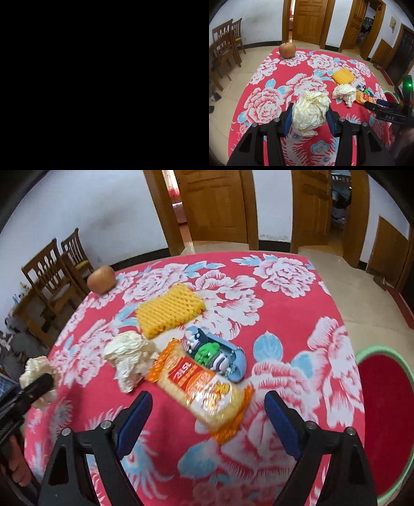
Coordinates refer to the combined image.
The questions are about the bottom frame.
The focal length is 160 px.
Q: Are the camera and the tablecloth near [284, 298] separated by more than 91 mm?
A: Yes.
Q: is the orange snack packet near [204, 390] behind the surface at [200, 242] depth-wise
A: No.
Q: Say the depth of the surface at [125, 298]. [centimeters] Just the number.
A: 26.1
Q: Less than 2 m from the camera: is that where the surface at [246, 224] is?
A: Yes.
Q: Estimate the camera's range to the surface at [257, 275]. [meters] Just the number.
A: 0.226
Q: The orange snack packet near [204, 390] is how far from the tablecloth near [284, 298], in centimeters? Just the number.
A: 16.1
